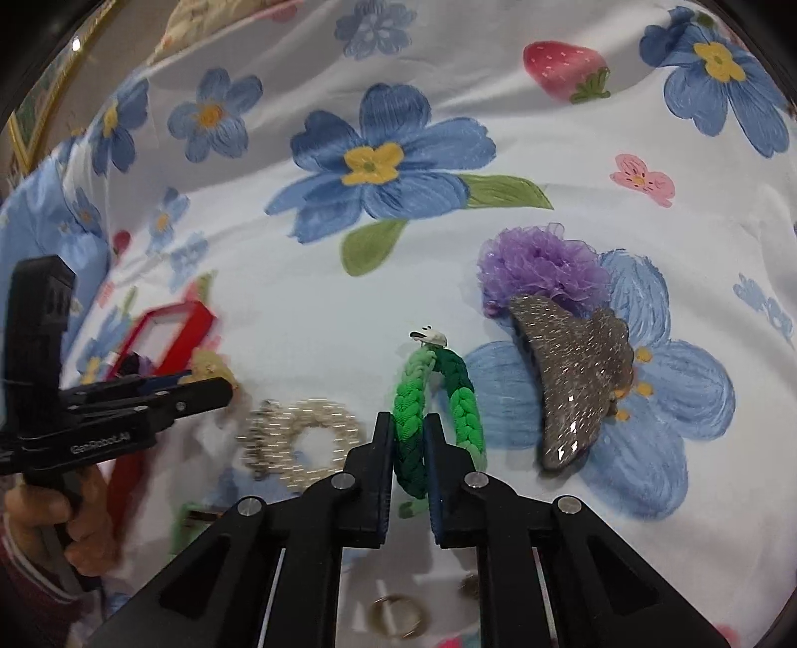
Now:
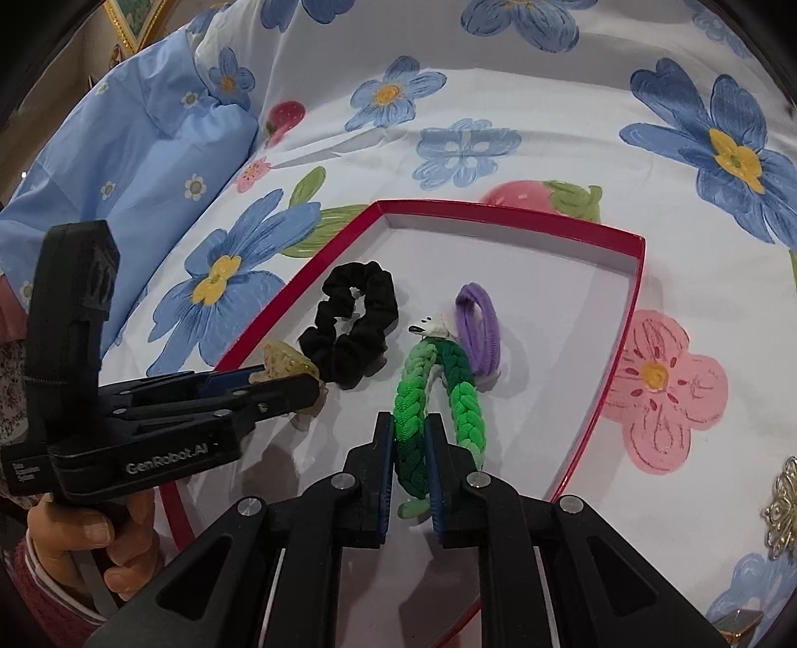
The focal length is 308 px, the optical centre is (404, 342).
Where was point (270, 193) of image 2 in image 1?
[112, 309]
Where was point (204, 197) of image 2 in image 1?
[81, 314]
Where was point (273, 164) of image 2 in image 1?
[115, 284]
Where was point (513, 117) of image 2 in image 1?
[212, 225]
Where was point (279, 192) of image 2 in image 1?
[116, 308]
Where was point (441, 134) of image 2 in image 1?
[181, 251]
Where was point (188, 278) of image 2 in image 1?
[78, 374]
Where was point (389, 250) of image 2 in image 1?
[147, 340]
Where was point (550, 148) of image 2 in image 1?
[218, 245]
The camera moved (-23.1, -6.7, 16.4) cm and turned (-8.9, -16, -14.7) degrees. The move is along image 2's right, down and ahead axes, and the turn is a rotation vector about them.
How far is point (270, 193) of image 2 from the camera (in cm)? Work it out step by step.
Same point in image 1: (112, 309)
Lens distortion: too large to triangulate
Depth by eye ≈ 36.2 cm
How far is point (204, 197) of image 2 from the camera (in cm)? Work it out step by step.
Same point in image 1: (81, 314)
Lens distortion: too large to triangulate
Depth by eye ≈ 43.4 cm
